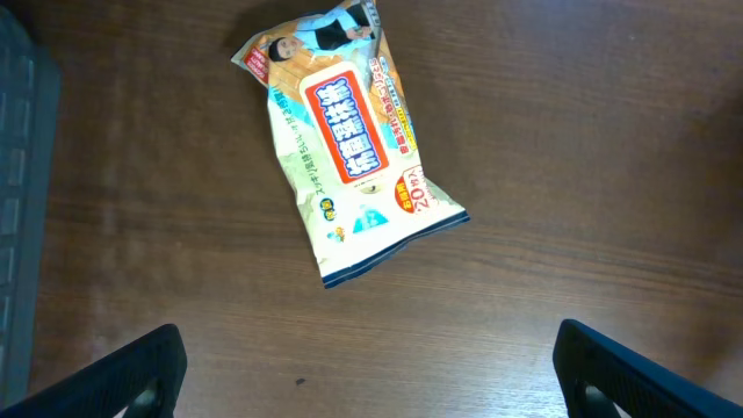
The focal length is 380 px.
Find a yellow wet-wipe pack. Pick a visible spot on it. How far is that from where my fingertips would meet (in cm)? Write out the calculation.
Where the fingertips would meet: pixel (368, 343), depth ≈ 9.5 cm
Yellow wet-wipe pack: pixel (369, 203), depth ≈ 31.9 cm
Ahead = object depth - fingertip depth = 31.9 - 9.5 = 22.4 cm
Right of the fingertips ≈ -0.1 cm
Down from the fingertips ≈ -3.9 cm
Total distance = sqrt(ahead^2 + right^2 + down^2) = sqrt(22.4^2 + (-0.1)^2 + (-3.9)^2) = 22.7 cm
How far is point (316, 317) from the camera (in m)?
0.341
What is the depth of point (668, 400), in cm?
6.2
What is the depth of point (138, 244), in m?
0.329
